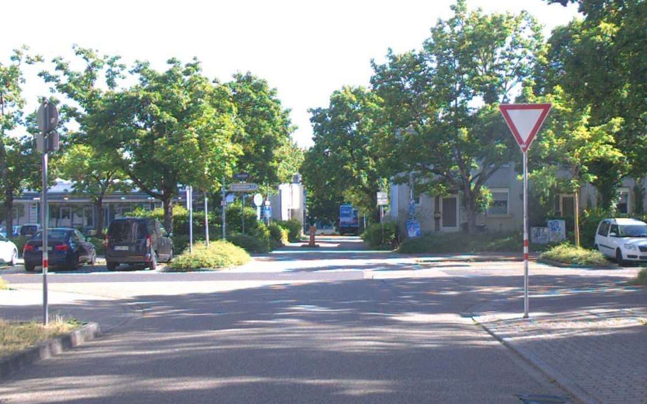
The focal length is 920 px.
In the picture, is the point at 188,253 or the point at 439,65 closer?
the point at 188,253

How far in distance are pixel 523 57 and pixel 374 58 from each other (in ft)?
22.1

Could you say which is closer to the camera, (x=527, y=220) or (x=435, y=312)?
(x=435, y=312)

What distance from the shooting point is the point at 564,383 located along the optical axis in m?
8.72

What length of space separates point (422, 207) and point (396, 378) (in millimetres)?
42967

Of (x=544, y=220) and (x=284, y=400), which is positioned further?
(x=544, y=220)

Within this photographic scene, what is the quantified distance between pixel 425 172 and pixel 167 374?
37.7m

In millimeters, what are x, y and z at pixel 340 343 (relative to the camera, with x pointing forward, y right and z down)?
(11753, 221, 1724)

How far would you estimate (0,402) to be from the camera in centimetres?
840

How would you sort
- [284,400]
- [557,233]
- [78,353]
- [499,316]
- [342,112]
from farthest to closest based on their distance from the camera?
[342,112] > [557,233] > [499,316] > [78,353] > [284,400]

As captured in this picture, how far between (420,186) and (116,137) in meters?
15.1

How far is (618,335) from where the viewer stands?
1142 centimetres

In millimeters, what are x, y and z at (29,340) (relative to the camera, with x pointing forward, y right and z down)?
(11716, -3668, 1654)

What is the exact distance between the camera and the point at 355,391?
834 cm

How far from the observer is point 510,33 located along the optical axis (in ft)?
130

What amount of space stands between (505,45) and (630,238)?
1141 cm

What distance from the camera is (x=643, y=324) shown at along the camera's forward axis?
1215cm

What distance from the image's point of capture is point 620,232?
33.0 m

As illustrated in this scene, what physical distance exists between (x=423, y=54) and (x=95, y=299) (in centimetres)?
2409

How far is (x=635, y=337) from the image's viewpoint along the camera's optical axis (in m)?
11.2

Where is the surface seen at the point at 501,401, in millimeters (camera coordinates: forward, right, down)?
(7861, 1543, 1647)

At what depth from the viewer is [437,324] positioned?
13.9 metres

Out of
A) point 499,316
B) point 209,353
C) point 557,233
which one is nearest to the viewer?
point 209,353
